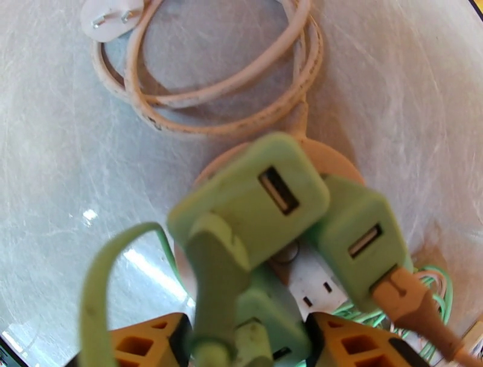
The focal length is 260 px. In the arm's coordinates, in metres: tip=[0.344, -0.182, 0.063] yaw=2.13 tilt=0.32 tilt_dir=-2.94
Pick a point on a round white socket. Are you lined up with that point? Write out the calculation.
Round white socket: pixel (314, 282)
Spot straight below the gripper: (249, 319)
Error right in the image ≈ 0.036 m
Error up in the image ≈ 0.000 m
Image right, in the arm's axes = (cos(yaw), sin(yaw)) = (cos(2.13), sin(2.13)) = (-0.531, 0.848)
Image up, in the arm's axes = (-sin(yaw), cos(yaw)) = (-0.848, -0.531)
Move = error right × image right + error up × image up = 0.036 × (-0.531, 0.848) + 0.000 × (-0.848, -0.531) = (-0.019, 0.031) m
Goal = tip + move = (0.344, -0.182) + (-0.019, 0.031) = (0.325, -0.151) m
Distance to move = √((-0.019)² + 0.031²) = 0.036 m
Lined up (within 0.02 m)? 0.036 ≥ 0.02, so no
